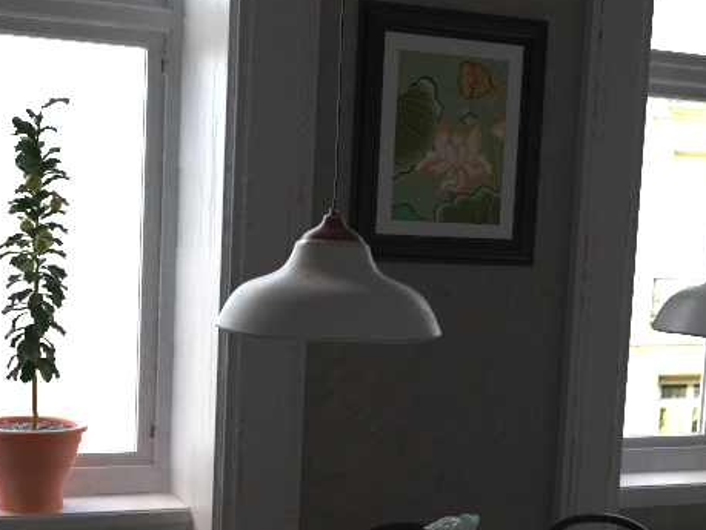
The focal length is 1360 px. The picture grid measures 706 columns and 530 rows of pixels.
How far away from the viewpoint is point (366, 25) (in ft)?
10.8

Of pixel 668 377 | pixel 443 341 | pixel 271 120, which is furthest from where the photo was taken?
pixel 668 377

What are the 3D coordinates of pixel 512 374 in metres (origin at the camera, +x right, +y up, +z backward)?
(0.42, -0.28, -3.53)

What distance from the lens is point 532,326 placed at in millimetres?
3542

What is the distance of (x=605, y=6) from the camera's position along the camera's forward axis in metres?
3.54

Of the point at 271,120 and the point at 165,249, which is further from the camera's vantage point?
the point at 165,249

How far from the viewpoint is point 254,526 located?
3.22 m

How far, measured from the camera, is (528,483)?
11.7ft

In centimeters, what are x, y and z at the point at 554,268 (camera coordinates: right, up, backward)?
(53, -1, -356)

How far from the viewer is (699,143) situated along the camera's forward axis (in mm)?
8575

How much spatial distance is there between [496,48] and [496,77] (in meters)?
0.07

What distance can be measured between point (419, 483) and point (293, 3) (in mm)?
1215

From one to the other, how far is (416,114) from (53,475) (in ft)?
4.05

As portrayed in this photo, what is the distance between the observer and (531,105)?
11.4ft

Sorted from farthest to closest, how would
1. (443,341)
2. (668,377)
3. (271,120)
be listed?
(668,377) > (443,341) > (271,120)

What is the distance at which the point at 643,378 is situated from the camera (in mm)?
8511

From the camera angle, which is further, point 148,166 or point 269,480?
point 148,166

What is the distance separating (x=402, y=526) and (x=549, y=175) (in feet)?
3.23

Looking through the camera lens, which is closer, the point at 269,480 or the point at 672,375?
the point at 269,480

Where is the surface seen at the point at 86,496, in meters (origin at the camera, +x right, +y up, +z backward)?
(-0.68, -0.59, -3.43)

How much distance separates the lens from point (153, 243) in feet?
11.6

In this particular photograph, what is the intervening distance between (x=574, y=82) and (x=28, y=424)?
5.36 ft

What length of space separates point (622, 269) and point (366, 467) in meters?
0.87
